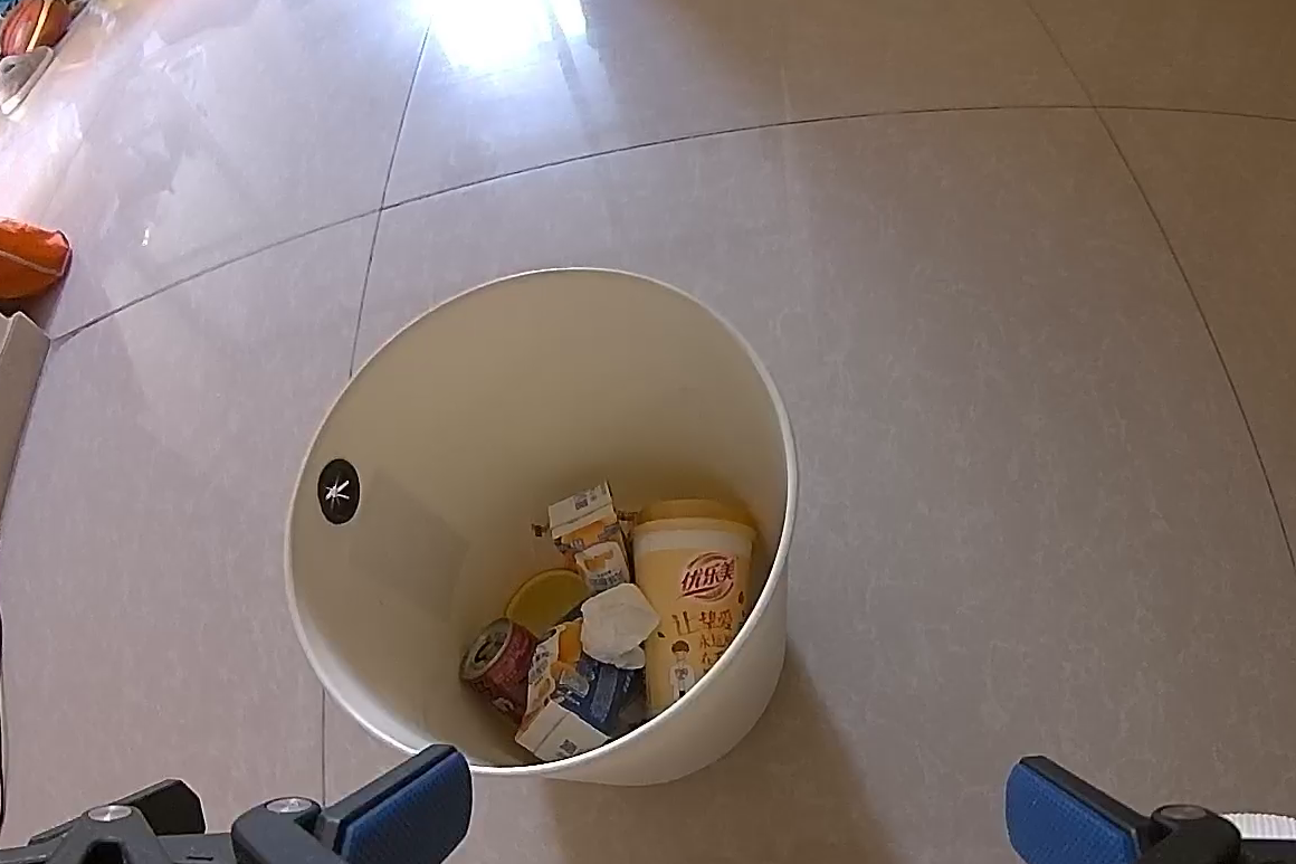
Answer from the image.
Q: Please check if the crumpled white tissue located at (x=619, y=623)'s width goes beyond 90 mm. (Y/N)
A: N
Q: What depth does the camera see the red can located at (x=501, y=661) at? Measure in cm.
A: around 46.7 cm
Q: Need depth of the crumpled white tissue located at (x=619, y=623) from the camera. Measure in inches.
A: around 18.7 in
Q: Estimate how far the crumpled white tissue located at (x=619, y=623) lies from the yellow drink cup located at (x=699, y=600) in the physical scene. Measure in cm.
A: around 4.8 cm
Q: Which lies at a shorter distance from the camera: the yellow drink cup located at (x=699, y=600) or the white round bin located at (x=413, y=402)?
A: the white round bin
